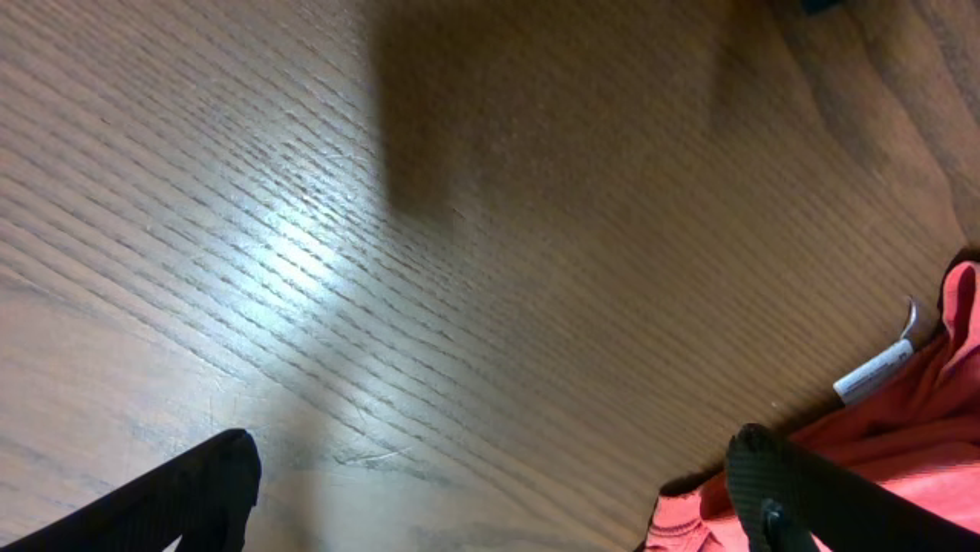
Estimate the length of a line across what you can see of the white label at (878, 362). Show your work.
True span ≈ 4.2 cm
Endpoints: (844, 402), (918, 317)
Span in the image = √((918 - 844)² + (402 - 317)²) = 113 px
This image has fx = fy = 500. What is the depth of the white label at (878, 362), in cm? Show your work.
Depth = focal length × true span / span in the image = 500 × 4.2 / 113 = 18.6 cm
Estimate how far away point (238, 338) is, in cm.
16.7
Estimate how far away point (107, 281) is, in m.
0.155
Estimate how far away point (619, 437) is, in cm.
19.8
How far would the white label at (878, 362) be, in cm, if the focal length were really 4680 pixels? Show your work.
Depth = focal length × true span / span in the image = 4680 × 4.2 / 113 = 173.9 cm
